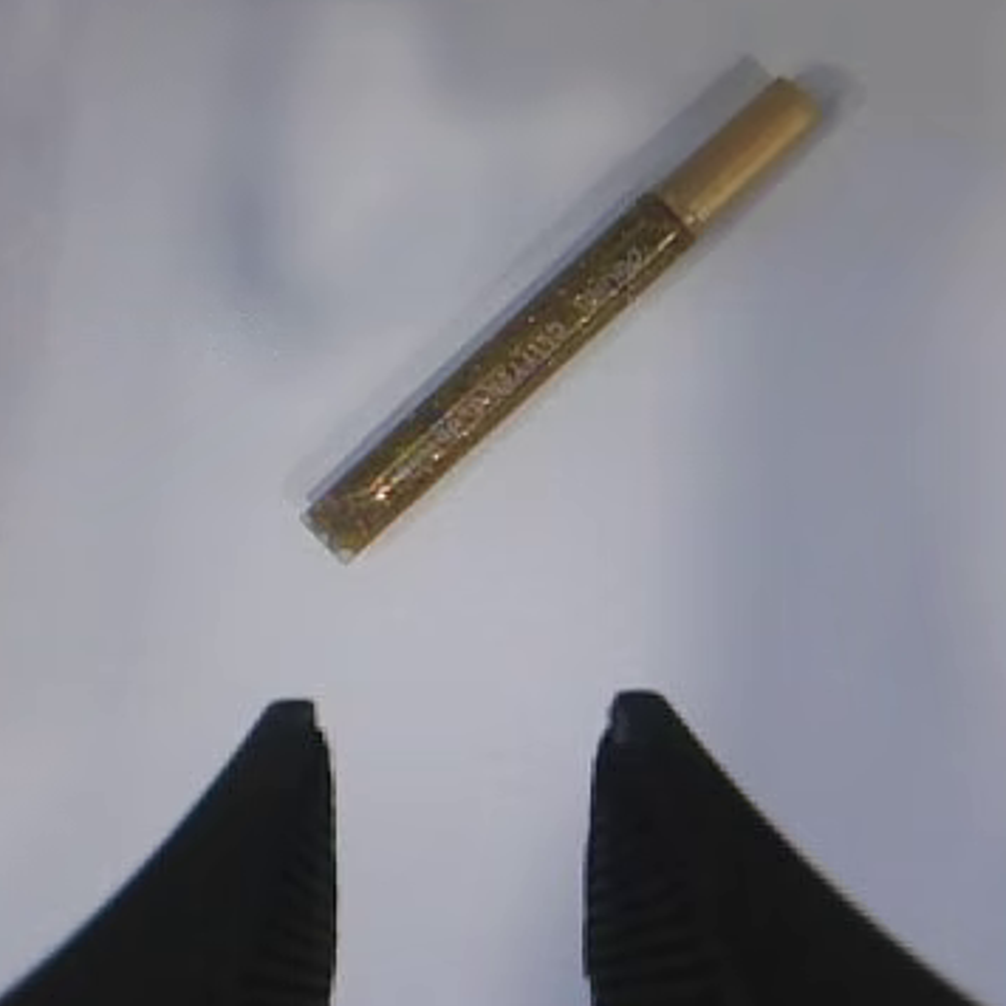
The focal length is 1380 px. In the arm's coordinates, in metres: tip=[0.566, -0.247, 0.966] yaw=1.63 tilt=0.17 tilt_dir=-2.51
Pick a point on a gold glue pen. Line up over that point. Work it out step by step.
Gold glue pen: at (560, 332)
Where the gripper would land: (512, 344)
Gap right in the image ≈ 0.009 m
Gap up in the image ≈ 0.002 m
Image right, in the arm's axes = (cos(yaw), sin(yaw)) = (cos(1.63), sin(1.63)) = (-0.059, 0.998)
Image up, in the arm's axes = (-sin(yaw), cos(yaw)) = (-0.998, -0.059)
Move = gap right × image right + gap up × image up = 0.009 × (-0.059, 0.998) + 0.002 × (-0.998, -0.059) = (-0.003, 0.009) m
Goal = tip + move = (0.566, -0.247) + (-0.003, 0.009) = (0.563, -0.238) m
Distance to move = √((-0.003)² + 0.009²) = 0.009 m
Lined up to begin with (within 0.02 m)? 0.009 < 0.02, so yes
